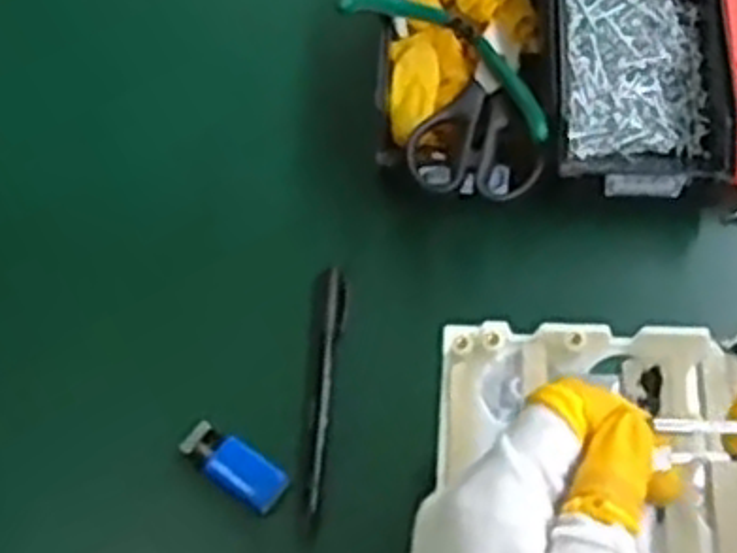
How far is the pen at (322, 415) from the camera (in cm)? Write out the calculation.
Opposite edges: (335, 266), (313, 532)
Physical size across the view ~ 14.3 cm
Size in the image = sqrt((335 - 313)**2 + (532 - 266)**2) = 267 px
Focal length ~ 1150 px
Depth = focal length * physical size / size in the image = 1150 * 14.3 / 267 = 61.6 cm
